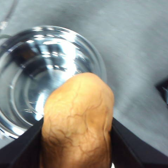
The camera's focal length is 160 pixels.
From where the picture was taken, the potato seen at (78, 119) is about 8.6 cm away.
Looking through the camera, the spot at pixel (43, 99) is about 39.6 cm away.
Between the spot at pixel (49, 147) and the spot at pixel (119, 45), the one closer to the camera is the spot at pixel (49, 147).
In this image, the depth of the spot at pixel (64, 155) is roughly 8.4 cm.
In camera coordinates, the spot at pixel (56, 78) has a depth of 41.1 cm.
The camera is separated from the spot at pixel (102, 155) by 8.8 cm.
